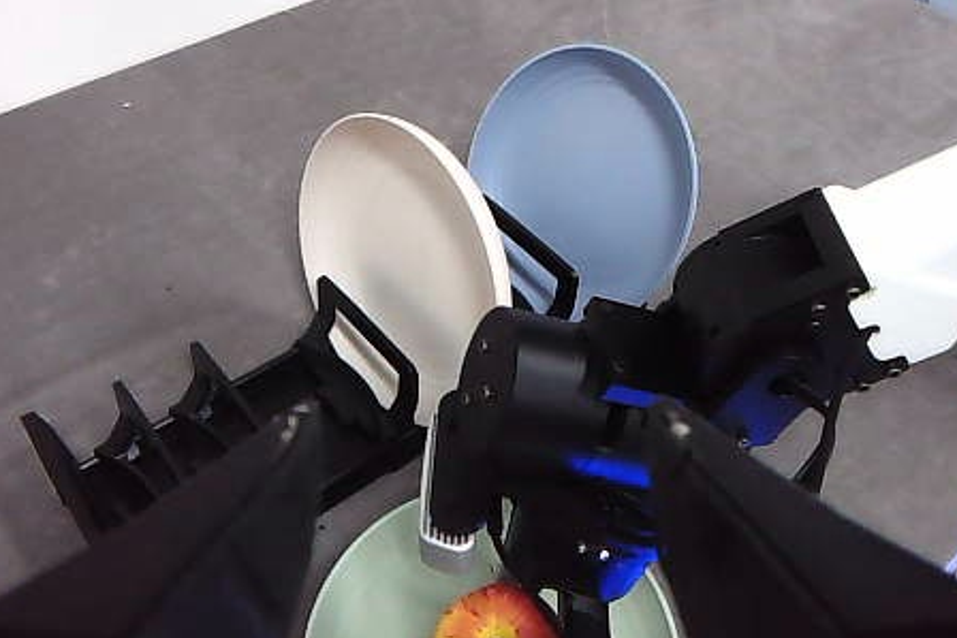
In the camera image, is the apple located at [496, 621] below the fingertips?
yes
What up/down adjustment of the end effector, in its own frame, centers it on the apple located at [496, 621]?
27.0 centimetres down
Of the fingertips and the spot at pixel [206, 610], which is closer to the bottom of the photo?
the spot at pixel [206, 610]
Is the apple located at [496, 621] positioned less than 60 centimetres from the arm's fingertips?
yes
